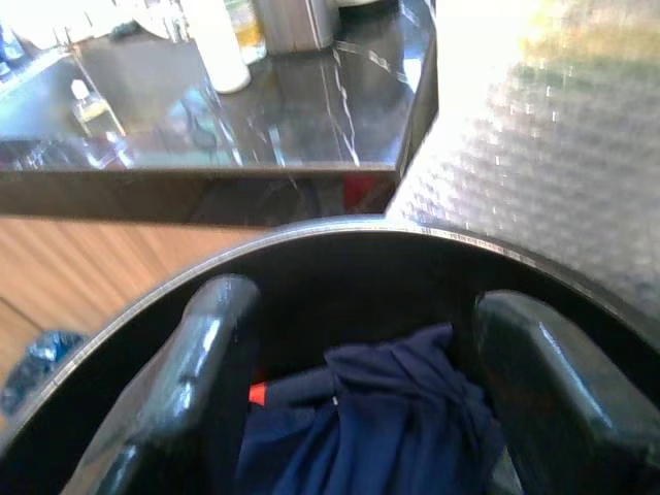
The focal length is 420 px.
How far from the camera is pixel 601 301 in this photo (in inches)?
6.78

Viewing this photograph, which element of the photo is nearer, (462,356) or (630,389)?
(630,389)

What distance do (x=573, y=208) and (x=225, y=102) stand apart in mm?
502

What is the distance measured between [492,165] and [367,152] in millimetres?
244

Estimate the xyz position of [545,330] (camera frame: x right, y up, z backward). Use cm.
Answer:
(3.9, -1.5, -7.7)

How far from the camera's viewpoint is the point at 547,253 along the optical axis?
0.637 ft

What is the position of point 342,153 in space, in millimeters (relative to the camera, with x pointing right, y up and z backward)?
(10, 95, -427)

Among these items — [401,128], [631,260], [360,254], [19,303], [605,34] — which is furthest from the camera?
[19,303]

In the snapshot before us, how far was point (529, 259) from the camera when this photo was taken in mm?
190

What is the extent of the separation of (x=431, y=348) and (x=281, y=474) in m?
0.11

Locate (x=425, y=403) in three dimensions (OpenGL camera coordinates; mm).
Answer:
(54, -92, -248)

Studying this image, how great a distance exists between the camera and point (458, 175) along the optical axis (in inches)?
8.11

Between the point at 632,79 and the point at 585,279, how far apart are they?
82 millimetres

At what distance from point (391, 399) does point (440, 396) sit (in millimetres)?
29

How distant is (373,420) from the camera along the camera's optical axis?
9.34 inches

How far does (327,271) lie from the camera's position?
0.24 meters

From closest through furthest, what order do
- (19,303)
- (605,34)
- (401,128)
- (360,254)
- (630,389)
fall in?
(630,389)
(605,34)
(360,254)
(401,128)
(19,303)

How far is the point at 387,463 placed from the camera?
0.696 feet

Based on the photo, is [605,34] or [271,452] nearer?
[605,34]

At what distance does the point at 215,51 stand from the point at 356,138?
0.863 feet

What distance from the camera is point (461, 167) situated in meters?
0.20

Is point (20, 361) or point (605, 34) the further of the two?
point (20, 361)

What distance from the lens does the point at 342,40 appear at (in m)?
0.62
